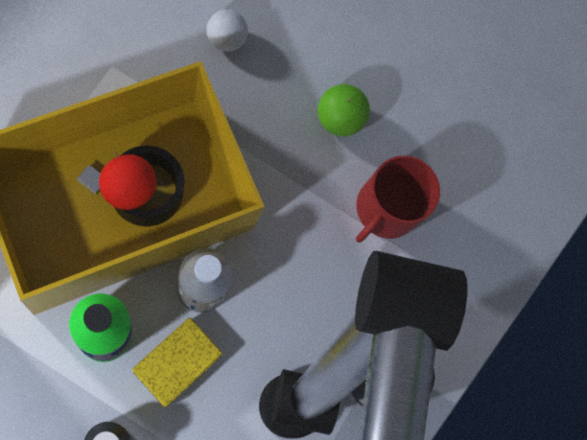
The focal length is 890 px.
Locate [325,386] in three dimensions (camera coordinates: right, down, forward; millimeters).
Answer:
(30, 158, 848)

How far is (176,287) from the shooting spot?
1135mm

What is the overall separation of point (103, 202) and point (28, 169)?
10.6 cm

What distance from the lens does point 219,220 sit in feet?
3.443

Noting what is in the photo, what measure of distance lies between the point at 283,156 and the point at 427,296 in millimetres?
608

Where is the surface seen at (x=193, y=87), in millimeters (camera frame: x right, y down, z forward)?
(-131, -173, 1156)

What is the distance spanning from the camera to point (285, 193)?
3.924 feet

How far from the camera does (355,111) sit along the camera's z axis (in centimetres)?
117.2

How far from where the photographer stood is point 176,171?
1.128 m

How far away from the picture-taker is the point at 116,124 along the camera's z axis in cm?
116.4

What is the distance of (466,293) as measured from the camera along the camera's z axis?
63.2 cm

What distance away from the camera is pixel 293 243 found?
1.181 m

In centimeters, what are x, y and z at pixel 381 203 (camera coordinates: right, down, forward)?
(11.9, -2.2, 120.9)

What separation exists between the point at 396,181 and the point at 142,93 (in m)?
0.365

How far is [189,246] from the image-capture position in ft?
3.629

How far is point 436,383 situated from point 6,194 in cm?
60.7

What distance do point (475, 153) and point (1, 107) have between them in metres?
0.649
